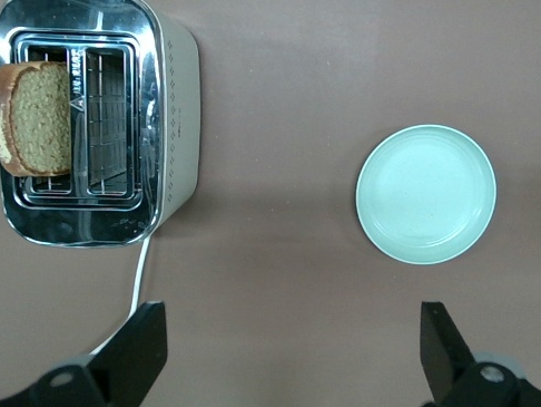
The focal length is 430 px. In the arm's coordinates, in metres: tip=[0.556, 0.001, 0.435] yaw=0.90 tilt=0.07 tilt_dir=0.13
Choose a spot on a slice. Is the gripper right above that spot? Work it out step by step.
Slice: at (30, 115)
Where the gripper would land: (299, 149)
Error right in the picture: about -0.234 m
Error up in the picture: about 0.065 m
Picture right, in the arm's axes = (cos(yaw), sin(yaw)) = (cos(0.90), sin(0.90)) = (0.622, 0.783)
Picture up, in the arm's axes = (-sin(yaw), cos(yaw)) = (-0.783, 0.622)
Move = error right * picture right + error up * picture up = -0.234 * (0.622, 0.783) + 0.065 * (-0.783, 0.622) = (-0.196, -0.143) m
Goal = tip + move = (0.556, 0.001) + (-0.196, -0.143) = (0.360, -0.142) m
Length of the move = sqrt((-0.196)^2 + (-0.143)^2) = 0.243 m
Lined up (within 0.02 m)? 0.243 >= 0.02, so no
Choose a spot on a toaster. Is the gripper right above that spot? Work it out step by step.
Toaster: at (131, 59)
Where the gripper would land: (299, 149)
Error right in the picture: about -0.152 m
Error up in the picture: about 0.114 m
Picture right, in the arm's axes = (cos(yaw), sin(yaw)) = (cos(0.90), sin(0.90)) = (0.622, 0.783)
Picture up, in the arm's axes = (-sin(yaw), cos(yaw)) = (-0.783, 0.622)
Move = error right * picture right + error up * picture up = -0.152 * (0.622, 0.783) + 0.114 * (-0.783, 0.622) = (-0.184, -0.048) m
Goal = tip + move = (0.556, 0.001) + (-0.184, -0.048) = (0.372, -0.047) m
Length of the move = sqrt((-0.184)^2 + (-0.048)^2) = 0.190 m
Lined up (within 0.02 m)? 0.190 >= 0.02, so no
